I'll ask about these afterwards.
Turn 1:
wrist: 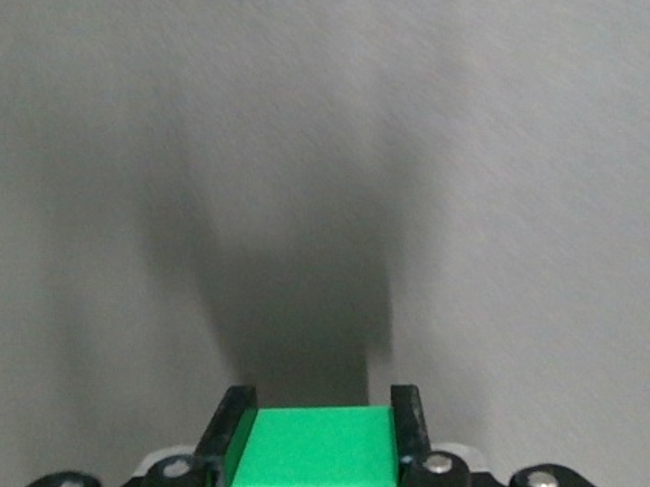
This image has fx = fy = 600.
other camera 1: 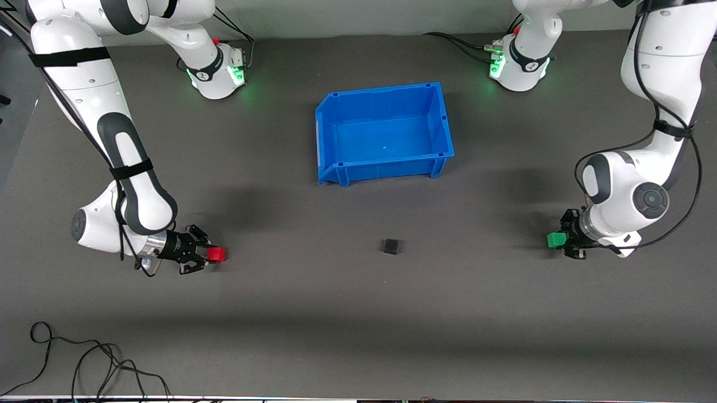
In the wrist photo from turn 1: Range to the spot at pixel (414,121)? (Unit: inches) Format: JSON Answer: {"value_in": 6.3}
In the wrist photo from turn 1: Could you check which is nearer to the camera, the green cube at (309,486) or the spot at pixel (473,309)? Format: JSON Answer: {"value": "green cube at (309,486)"}
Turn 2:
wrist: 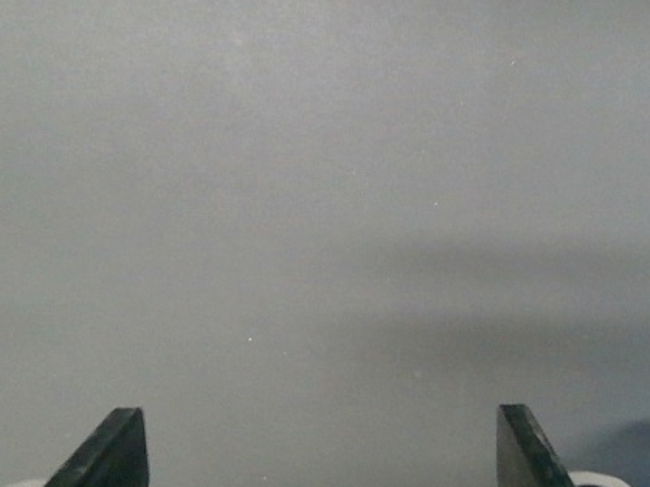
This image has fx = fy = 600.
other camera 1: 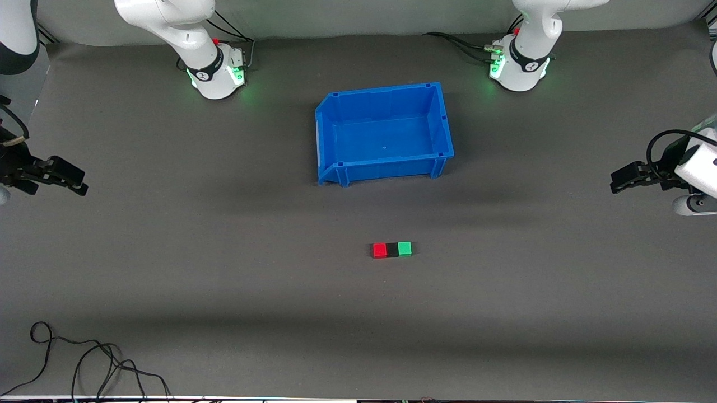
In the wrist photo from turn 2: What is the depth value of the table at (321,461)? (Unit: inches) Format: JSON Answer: {"value_in": 23.2}
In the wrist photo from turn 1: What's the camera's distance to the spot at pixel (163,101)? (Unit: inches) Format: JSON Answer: {"value_in": 6.5}
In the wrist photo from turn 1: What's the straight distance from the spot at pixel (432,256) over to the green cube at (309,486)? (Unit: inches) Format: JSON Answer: {"value_in": 2.8}
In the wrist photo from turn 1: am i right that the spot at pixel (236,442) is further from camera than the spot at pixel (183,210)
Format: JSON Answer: {"value": false}
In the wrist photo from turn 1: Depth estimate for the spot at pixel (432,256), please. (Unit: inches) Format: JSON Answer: {"value_in": 6.6}
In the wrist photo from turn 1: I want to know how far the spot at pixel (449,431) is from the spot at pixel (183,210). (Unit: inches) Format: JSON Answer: {"value_in": 4.0}
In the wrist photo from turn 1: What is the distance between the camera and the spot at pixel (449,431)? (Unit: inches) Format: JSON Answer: {"value_in": 7.0}
